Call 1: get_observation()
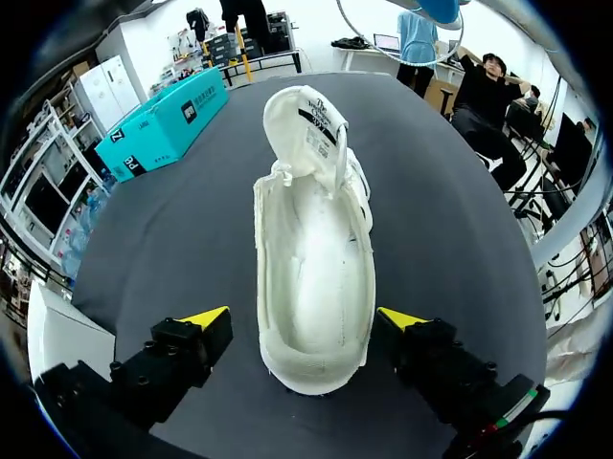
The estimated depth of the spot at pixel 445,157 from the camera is 294mm.
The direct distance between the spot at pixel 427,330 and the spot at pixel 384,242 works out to 164mm.
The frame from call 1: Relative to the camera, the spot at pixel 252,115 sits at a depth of 462mm.
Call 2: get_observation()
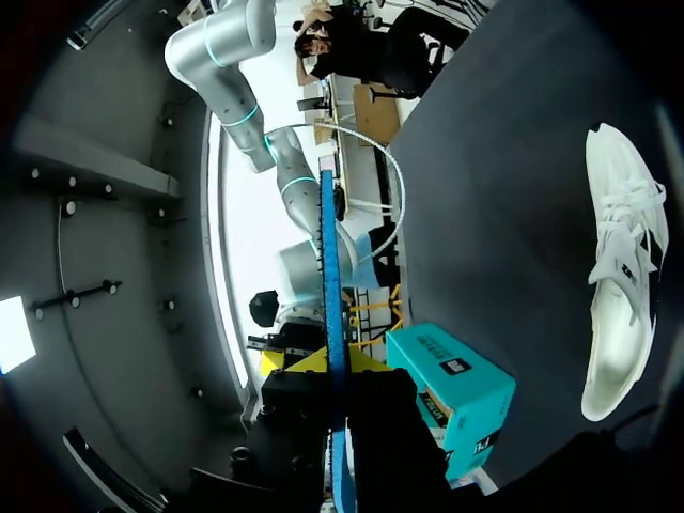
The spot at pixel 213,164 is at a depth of 2609mm.
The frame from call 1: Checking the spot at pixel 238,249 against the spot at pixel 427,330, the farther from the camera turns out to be the spot at pixel 238,249.
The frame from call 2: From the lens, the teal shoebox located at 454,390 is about 316mm away.
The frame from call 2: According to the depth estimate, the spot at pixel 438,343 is 516mm from the camera.
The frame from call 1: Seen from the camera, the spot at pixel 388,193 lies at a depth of 259mm.
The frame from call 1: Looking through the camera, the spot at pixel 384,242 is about 222mm away.
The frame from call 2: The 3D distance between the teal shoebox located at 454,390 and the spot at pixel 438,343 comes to 207mm.
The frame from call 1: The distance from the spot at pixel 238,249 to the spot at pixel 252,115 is 407mm.
